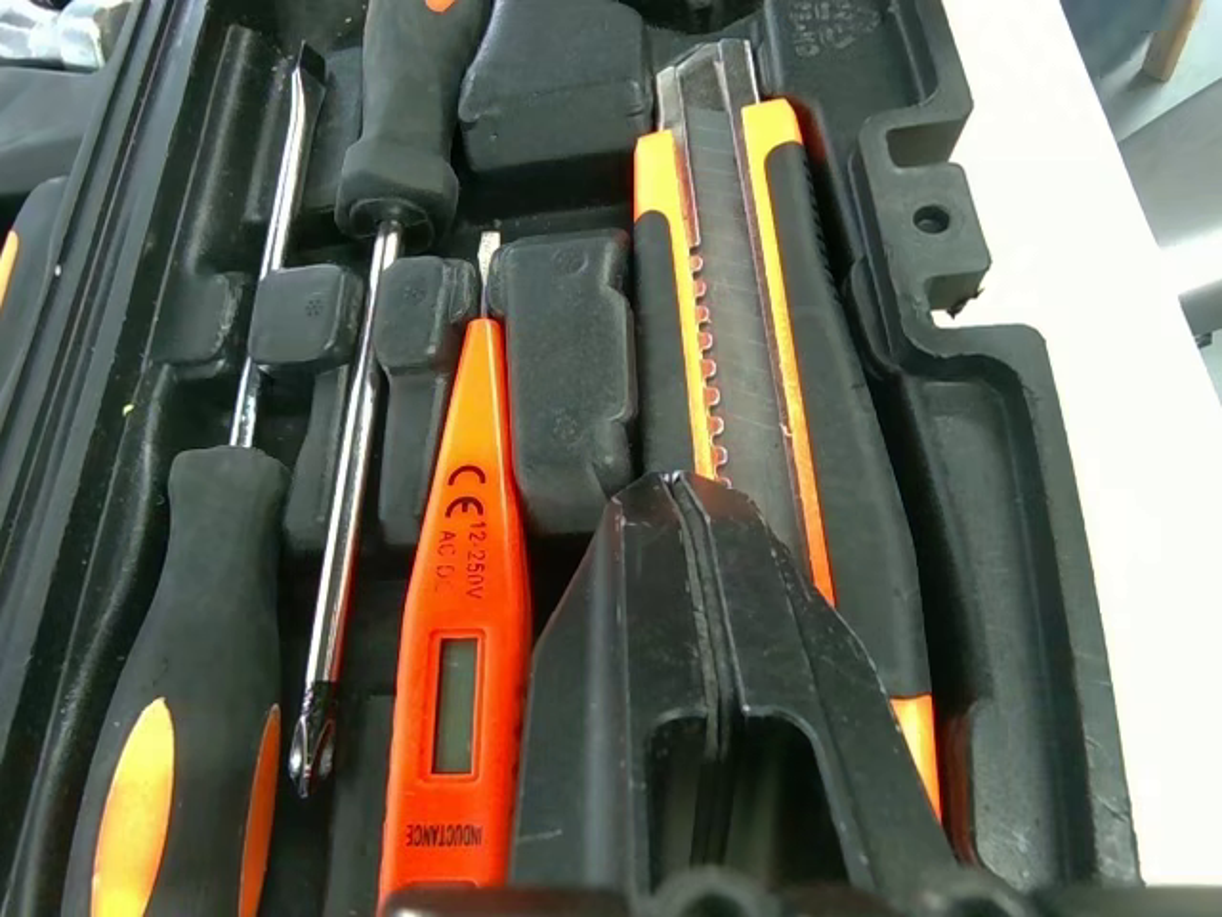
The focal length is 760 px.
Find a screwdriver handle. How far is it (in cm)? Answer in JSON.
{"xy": [180, 791], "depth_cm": 9.5}
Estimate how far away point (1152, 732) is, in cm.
9.9
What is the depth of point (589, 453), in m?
0.107
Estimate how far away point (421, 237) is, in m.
0.139
